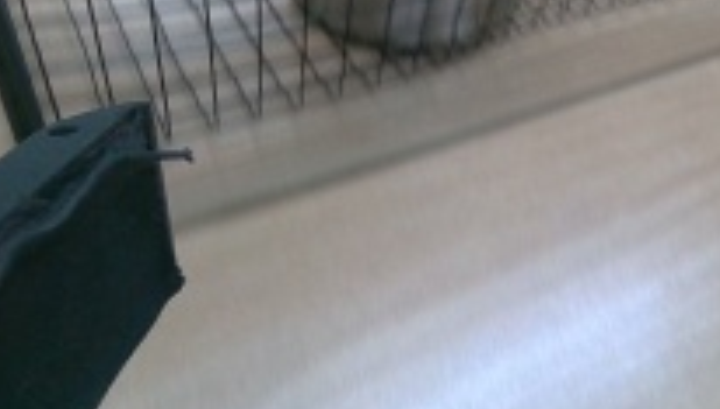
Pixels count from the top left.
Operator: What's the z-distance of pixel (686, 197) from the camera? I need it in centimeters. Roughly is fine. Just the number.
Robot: 23
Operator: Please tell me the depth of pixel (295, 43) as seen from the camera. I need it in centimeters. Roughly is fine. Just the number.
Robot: 26
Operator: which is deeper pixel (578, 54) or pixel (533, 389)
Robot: pixel (578, 54)
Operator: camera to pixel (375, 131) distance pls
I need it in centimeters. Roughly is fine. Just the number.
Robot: 24
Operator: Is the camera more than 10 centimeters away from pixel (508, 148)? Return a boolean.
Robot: true
